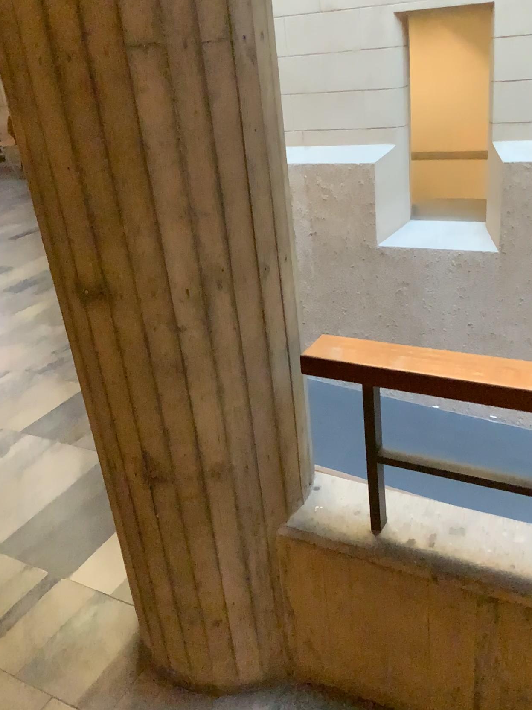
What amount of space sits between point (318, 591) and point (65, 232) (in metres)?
1.01

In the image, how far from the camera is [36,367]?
145 inches

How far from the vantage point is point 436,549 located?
59.0 inches

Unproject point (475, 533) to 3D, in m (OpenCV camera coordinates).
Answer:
(0.46, 0.40, 1.52)

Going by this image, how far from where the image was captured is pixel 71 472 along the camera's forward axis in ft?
9.04

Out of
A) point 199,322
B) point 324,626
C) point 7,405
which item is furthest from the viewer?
point 7,405

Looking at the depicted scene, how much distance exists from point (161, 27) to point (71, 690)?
164 cm

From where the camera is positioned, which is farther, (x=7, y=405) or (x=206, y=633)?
(x=7, y=405)

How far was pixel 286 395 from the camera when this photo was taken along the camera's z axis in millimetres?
1524

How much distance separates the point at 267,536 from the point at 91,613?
0.76m

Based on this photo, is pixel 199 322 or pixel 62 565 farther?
pixel 62 565

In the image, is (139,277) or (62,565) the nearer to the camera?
(139,277)

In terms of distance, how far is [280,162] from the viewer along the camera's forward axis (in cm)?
139

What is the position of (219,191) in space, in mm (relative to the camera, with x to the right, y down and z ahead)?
(-87, -305, 1256)

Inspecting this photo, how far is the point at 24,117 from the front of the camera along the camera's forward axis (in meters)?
1.24

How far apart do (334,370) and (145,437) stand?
425 millimetres

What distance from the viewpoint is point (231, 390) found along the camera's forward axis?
1419mm

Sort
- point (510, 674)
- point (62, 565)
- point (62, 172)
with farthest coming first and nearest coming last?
point (62, 565), point (510, 674), point (62, 172)

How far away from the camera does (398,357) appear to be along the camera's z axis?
1.36 metres

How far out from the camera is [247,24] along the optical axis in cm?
119

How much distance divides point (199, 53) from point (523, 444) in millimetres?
960

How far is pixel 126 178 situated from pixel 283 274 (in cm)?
40

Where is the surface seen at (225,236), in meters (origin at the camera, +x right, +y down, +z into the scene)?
(-0.08, -0.23, 1.29)
